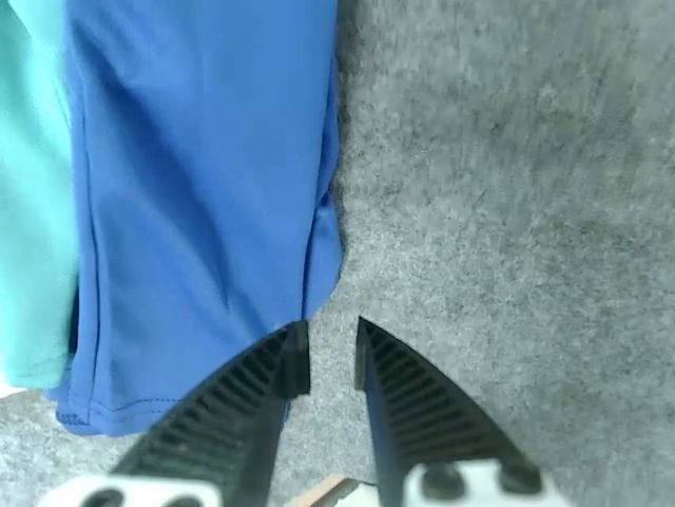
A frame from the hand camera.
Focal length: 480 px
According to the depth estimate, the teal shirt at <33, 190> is 0.145 m from the camera.
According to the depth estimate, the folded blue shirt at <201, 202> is 0.169 m from the camera.
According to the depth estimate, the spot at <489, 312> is 0.228 m from the camera.
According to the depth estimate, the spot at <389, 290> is 0.224 m from the camera.
